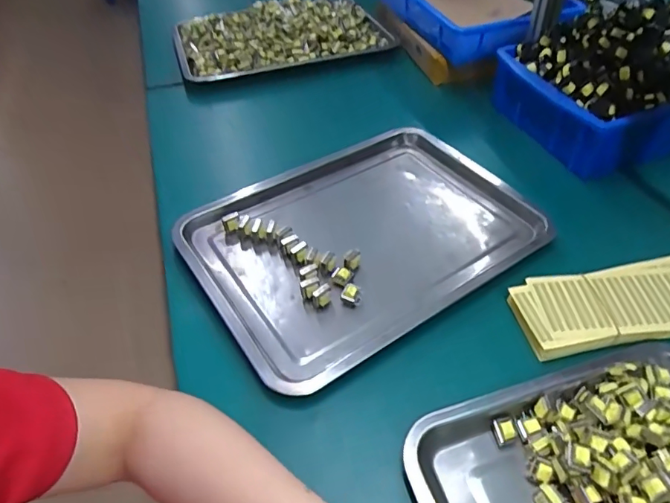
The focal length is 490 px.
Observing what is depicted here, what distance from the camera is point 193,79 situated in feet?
2.558

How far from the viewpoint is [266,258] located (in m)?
0.566

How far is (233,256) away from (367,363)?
211 millimetres

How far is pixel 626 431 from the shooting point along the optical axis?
38.1 cm

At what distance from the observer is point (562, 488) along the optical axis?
0.362 meters

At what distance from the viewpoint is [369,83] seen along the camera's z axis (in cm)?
88.4

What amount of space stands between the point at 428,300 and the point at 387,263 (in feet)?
0.273

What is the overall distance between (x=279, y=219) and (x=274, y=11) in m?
0.465

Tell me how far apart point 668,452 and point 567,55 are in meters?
0.506

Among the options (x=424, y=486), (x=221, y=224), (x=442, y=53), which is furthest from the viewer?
(x=442, y=53)

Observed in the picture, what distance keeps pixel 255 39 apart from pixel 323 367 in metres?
0.609

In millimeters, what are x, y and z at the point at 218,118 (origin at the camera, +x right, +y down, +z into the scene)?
(-210, -241, 892)

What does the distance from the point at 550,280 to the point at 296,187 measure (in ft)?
1.068

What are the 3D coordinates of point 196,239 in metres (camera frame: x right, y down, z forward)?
(-0.160, -0.013, 0.570)

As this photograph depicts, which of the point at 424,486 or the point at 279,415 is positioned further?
the point at 279,415

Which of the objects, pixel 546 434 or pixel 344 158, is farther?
pixel 344 158

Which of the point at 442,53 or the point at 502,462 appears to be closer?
the point at 502,462

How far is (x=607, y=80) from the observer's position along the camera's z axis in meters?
0.605

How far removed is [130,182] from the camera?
1.420 m

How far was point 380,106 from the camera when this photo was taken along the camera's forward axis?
90.0cm

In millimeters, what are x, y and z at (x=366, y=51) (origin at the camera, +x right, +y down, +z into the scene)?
(57, -358, 870)

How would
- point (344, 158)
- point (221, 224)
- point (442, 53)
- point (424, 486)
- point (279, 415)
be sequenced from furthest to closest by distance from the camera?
point (442, 53)
point (344, 158)
point (221, 224)
point (279, 415)
point (424, 486)

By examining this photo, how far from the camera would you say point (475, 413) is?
409mm
